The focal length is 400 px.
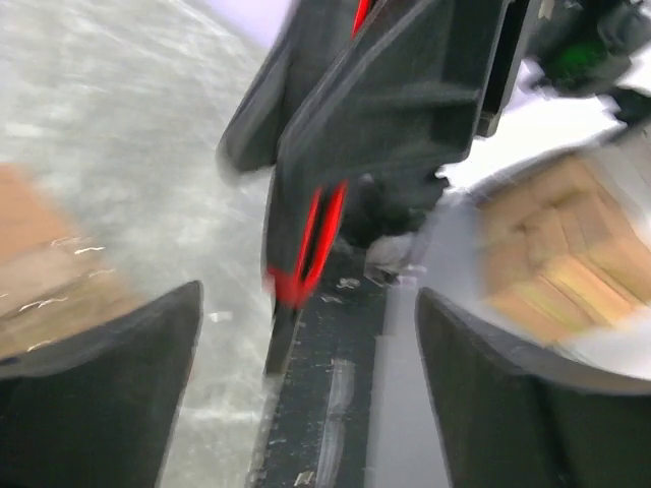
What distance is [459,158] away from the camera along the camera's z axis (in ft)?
0.471

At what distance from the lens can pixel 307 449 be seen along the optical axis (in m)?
0.357

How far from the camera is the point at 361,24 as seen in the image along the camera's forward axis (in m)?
0.114

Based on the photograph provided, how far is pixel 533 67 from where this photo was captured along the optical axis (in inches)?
9.45

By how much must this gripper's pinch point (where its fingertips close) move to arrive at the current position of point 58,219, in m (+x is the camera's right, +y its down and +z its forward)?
(-0.145, -0.033, 0.075)

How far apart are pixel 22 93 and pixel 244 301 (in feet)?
0.900

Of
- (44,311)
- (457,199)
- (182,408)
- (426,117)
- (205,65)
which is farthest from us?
(457,199)

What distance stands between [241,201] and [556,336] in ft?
1.865

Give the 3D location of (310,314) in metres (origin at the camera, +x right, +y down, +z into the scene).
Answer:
(-0.014, 0.073, 0.427)

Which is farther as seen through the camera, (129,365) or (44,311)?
(44,311)

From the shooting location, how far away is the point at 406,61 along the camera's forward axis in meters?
0.118

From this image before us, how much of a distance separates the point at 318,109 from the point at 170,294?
0.242ft

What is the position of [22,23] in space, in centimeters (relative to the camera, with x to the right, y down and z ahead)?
(-29.3, -21.7, 38.4)

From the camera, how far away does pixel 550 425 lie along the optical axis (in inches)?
2.38

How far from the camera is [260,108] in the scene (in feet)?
0.394

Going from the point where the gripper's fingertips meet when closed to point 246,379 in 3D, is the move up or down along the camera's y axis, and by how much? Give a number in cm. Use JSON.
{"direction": "down", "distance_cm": 10.2}

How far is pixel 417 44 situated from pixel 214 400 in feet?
1.021

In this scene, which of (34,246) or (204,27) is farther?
(204,27)

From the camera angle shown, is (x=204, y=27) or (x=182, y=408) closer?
(x=182, y=408)

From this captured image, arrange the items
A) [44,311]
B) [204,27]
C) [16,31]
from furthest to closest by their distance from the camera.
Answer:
[204,27], [16,31], [44,311]

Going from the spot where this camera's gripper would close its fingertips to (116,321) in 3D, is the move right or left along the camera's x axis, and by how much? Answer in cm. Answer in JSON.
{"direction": "left", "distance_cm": 4.8}

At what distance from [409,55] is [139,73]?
16.56 inches

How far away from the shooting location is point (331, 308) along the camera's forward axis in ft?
1.464

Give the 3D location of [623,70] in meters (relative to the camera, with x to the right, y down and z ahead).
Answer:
(0.173, -0.102, 0.228)

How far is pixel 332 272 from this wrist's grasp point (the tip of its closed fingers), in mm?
319

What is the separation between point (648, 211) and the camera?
2.249 ft

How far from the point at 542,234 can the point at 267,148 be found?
1.925 ft
